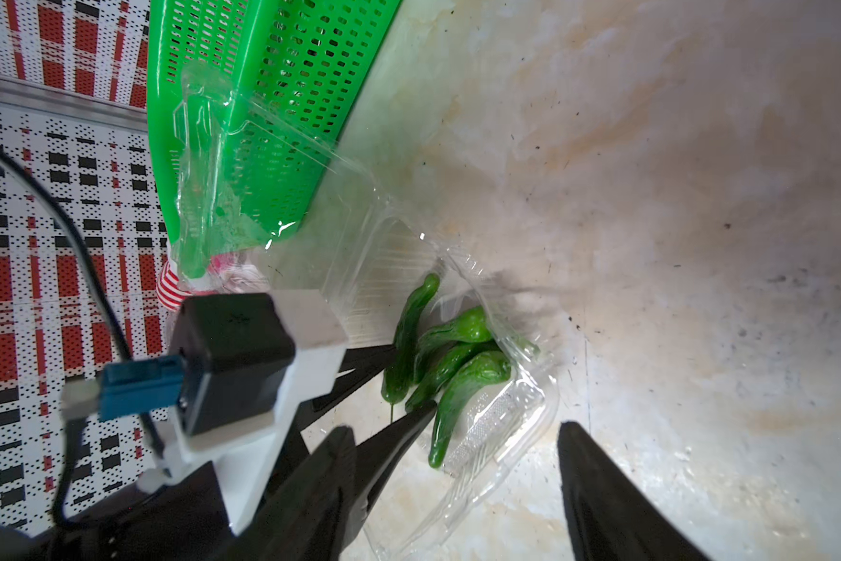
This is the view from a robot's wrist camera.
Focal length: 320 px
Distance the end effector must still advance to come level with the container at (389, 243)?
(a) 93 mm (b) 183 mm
b
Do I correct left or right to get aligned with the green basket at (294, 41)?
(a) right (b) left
b
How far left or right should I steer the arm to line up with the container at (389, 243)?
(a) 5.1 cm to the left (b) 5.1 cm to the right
a
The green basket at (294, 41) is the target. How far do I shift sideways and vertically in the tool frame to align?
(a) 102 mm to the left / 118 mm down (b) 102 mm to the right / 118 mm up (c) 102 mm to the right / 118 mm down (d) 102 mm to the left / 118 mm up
d
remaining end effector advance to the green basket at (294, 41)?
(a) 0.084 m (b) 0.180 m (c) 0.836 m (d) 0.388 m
b
